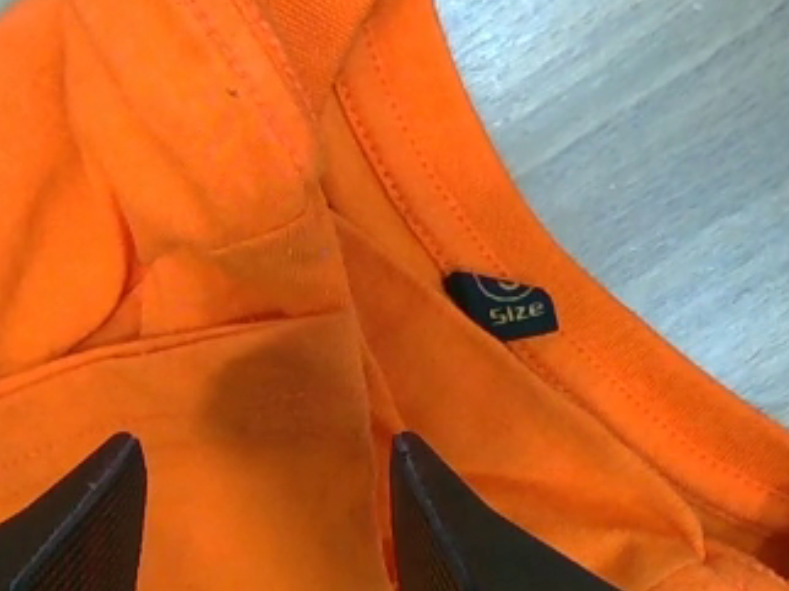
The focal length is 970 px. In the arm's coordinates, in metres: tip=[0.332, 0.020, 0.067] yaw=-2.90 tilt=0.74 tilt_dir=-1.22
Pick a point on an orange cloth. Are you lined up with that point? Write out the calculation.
Orange cloth: at (172, 209)
Spot straight below the gripper: (276, 428)
Error right in the image ≈ -0.016 m
Error up in the image ≈ 0.038 m
Image right, in the arm's axes = (cos(yaw), sin(yaw)) = (cos(-2.90), sin(-2.90)) = (-0.971, -0.239)
Image up, in the arm's axes = (-sin(yaw), cos(yaw)) = (0.239, -0.971)
Move = error right * image right + error up * image up = -0.016 * (-0.971, -0.239) + 0.038 * (0.239, -0.971) = (0.025, -0.033) m
Goal = tip + move = (0.332, 0.020) + (0.025, -0.033) = (0.357, -0.013) m
Distance to move = sqrt(0.025^2 + (-0.033)^2) = 0.041 m
Lined up (within 0.02 m)? 0.041 >= 0.02, so no
